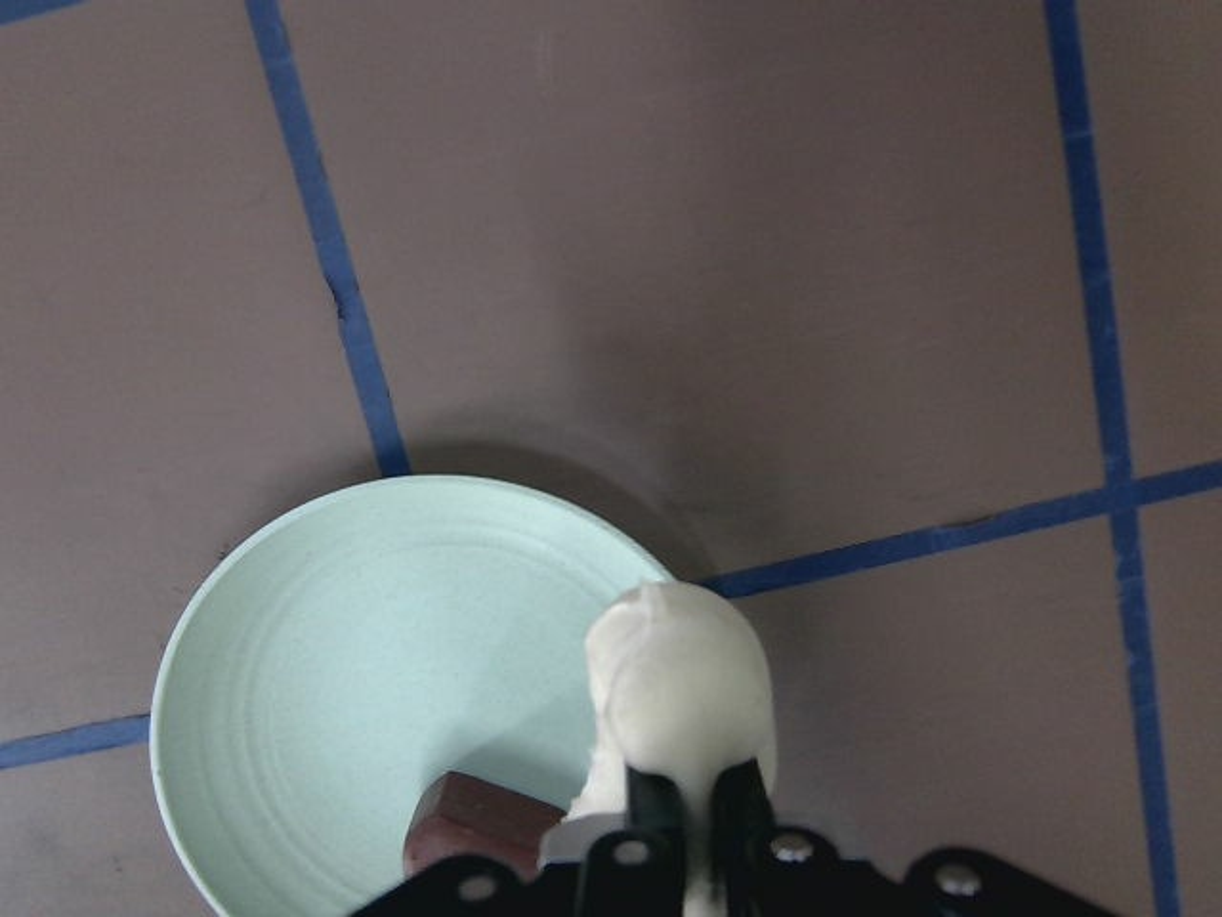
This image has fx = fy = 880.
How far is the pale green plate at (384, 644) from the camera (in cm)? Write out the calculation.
True size ≈ 18.5 cm
Edge pixels: (156, 791), (645, 551)
Size in pixels = sqrt((645 - 156)^2 + (791 - 551)^2) = 545 px
Distance from the camera = focal length * true size / size in pixels = 880 * 18.5 / 545 = 29.9 cm
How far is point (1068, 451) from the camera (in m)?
0.303
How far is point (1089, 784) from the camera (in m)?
0.328
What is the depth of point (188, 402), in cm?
30.0
